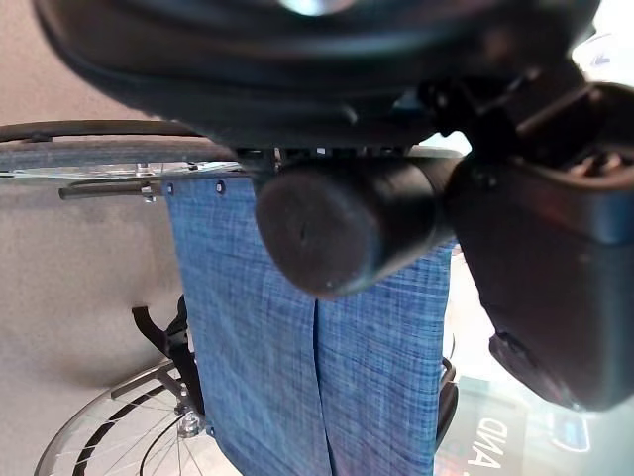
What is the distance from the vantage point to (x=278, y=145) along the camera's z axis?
6.2cm

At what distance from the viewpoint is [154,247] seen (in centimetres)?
69.4

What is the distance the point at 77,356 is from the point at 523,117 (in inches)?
31.23

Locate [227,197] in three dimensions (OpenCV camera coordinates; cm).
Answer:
(-10.7, -5.2, 31.2)

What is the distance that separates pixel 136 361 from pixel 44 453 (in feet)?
0.686

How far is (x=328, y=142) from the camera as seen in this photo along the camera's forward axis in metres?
0.062

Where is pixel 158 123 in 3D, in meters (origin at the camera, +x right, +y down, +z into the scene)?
(-0.181, -0.130, 0.316)

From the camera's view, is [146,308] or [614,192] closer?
[614,192]

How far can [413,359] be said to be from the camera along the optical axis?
19.4cm

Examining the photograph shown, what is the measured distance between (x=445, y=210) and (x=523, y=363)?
0.038 m

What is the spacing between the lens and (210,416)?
446 millimetres

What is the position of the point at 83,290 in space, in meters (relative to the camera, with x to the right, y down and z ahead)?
(-0.486, 0.085, 0.590)

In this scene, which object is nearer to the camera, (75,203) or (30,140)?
(30,140)

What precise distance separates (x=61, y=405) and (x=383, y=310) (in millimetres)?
713

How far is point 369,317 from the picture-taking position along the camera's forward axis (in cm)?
21.4

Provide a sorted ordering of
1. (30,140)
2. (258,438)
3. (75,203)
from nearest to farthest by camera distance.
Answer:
(30,140)
(258,438)
(75,203)

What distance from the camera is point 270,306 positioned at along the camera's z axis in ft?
0.937

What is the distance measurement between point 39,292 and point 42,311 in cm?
3.7

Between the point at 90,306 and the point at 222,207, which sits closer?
the point at 222,207

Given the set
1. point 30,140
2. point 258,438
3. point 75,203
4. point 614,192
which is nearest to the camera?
point 614,192

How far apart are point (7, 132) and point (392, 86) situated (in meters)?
0.387

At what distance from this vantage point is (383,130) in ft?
0.208

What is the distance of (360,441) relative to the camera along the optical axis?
0.239 m
